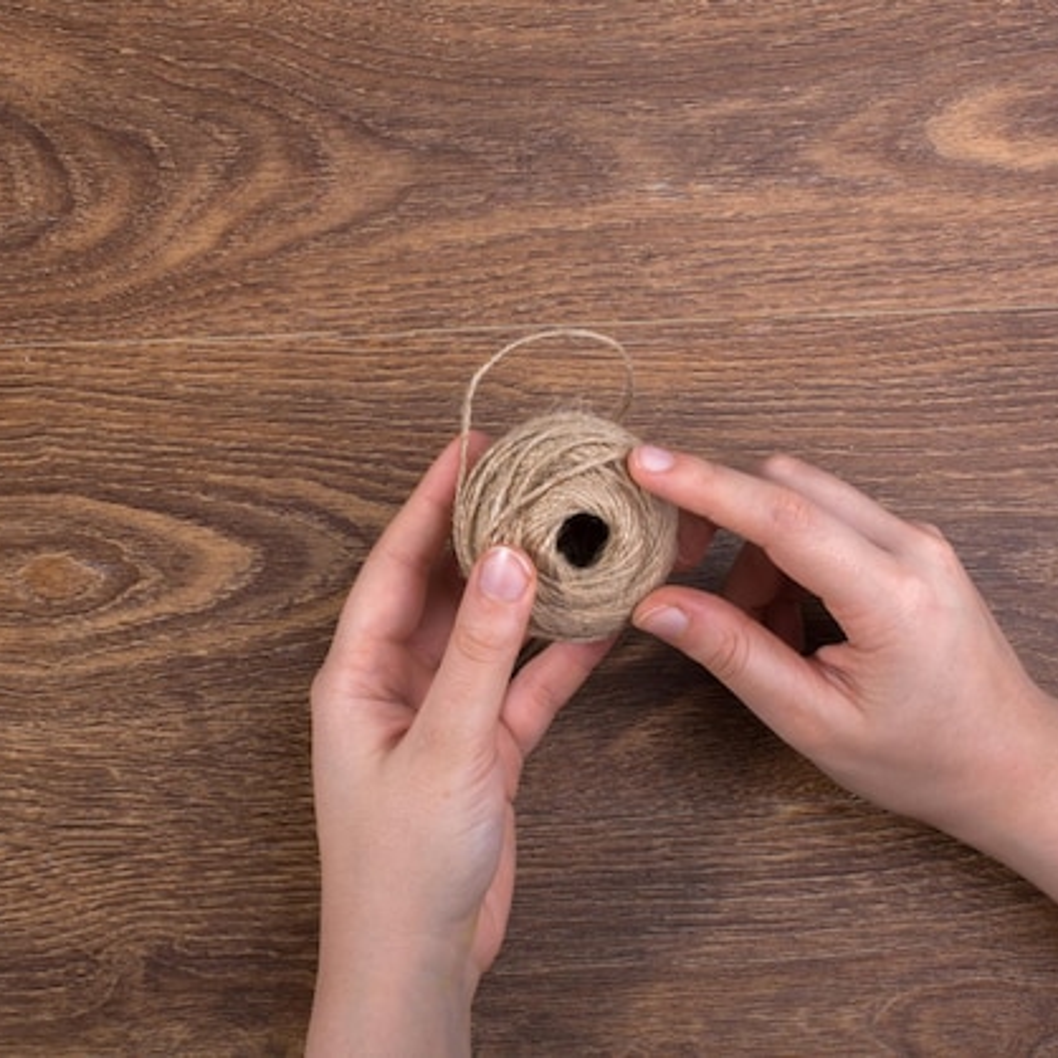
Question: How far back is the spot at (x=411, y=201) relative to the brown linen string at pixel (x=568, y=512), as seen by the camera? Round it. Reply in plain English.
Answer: by 11 cm

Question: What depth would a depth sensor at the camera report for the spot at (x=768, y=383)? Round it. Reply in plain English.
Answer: That's 72 cm.

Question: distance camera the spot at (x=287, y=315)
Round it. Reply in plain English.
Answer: About 73 cm.

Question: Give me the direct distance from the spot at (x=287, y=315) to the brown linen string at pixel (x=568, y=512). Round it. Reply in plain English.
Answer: Just about 15 cm.

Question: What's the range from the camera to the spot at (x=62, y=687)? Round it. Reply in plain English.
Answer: Somewhere near 72 cm.

